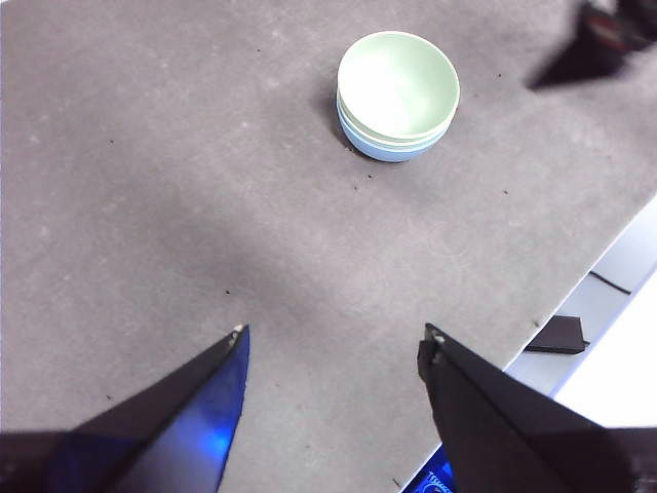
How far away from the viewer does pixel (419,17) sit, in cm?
About 69.2cm from the camera.
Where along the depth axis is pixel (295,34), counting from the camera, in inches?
26.0in from the camera.
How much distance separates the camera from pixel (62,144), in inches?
Somewhere near 21.9in.
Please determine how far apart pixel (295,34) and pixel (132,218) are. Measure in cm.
roughly 34.5cm
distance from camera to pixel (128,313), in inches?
Roughly 18.9in from the viewpoint.
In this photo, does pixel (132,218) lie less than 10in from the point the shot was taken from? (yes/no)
No.
